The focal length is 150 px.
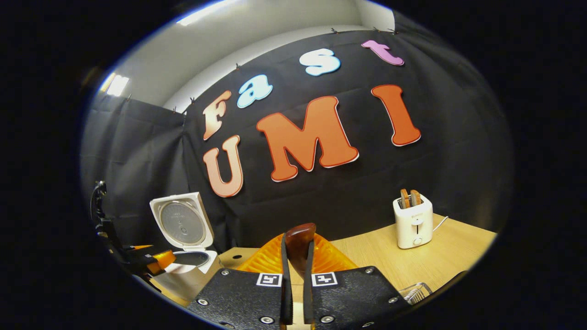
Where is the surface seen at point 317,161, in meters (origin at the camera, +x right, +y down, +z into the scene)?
(0.085, -0.032, 0.564)

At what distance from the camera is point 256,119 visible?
640 millimetres

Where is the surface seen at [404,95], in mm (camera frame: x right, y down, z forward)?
(493, -375, 439)

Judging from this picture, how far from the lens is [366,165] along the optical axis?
514mm

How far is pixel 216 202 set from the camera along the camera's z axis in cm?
77.0

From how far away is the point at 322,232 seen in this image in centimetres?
58.4

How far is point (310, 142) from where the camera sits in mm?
566

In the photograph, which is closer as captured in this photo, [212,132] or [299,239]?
[299,239]

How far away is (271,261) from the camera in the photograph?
8.4 cm

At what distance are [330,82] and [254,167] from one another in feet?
1.82

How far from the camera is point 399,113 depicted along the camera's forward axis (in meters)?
0.46

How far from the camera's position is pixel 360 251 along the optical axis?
16.12 inches

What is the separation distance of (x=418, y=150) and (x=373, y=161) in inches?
8.93

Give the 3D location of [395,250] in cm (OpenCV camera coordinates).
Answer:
(32.4, 30.1, 32.1)

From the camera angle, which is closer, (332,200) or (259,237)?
(332,200)

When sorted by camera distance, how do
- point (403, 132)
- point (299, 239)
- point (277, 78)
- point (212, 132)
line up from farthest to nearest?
point (212, 132), point (277, 78), point (403, 132), point (299, 239)

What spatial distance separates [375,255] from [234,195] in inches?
26.90

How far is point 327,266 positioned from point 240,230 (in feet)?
2.44

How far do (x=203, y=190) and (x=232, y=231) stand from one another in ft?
1.12

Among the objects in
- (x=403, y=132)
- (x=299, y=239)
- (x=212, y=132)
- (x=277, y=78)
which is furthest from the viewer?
(x=212, y=132)

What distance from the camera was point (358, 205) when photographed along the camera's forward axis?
0.53 meters

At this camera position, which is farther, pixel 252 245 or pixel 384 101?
pixel 252 245

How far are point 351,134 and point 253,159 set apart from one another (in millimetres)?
436
